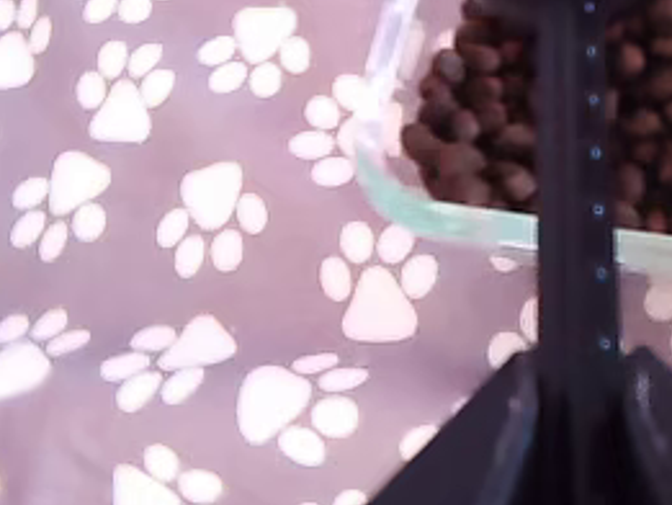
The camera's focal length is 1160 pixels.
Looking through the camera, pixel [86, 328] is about 13.2 in away.
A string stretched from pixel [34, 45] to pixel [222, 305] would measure 4.5 in.
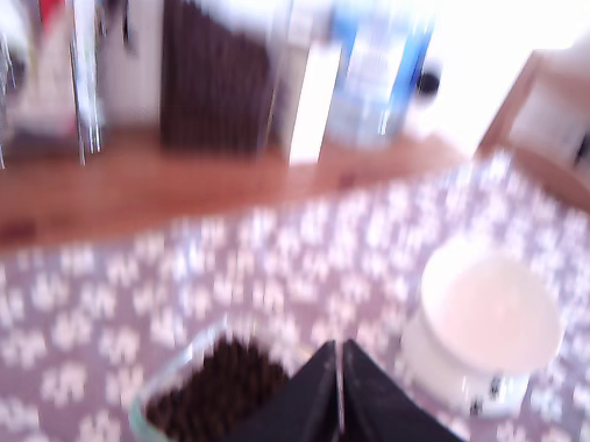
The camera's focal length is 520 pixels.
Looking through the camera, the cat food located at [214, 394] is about 15.0 in away.
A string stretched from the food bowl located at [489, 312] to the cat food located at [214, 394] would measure 11.0 in.
